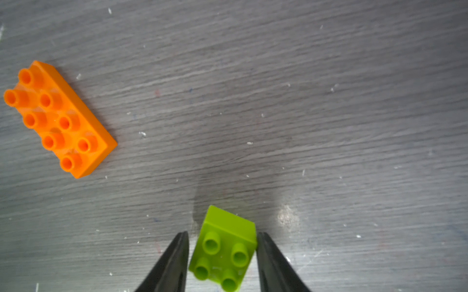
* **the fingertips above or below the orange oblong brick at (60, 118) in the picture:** below
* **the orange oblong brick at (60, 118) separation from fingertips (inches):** 5
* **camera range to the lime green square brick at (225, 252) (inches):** 3
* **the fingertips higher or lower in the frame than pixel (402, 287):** higher
